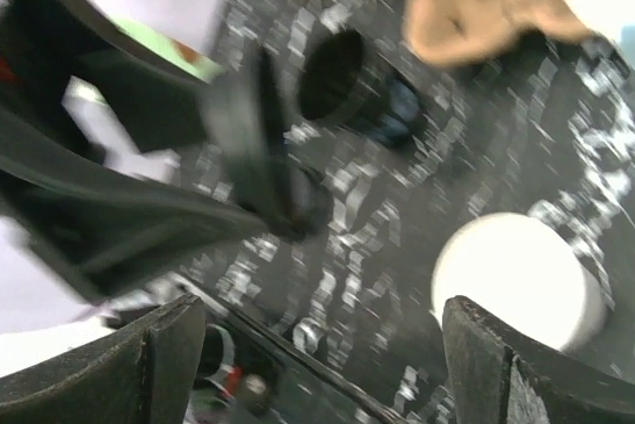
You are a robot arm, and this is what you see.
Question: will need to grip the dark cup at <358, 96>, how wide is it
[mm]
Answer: 67 mm

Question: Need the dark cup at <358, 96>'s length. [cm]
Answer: 11.3 cm

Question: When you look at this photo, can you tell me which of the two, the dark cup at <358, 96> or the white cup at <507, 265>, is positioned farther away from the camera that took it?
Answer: the dark cup

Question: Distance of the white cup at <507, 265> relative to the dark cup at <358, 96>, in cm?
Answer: 19.1 cm

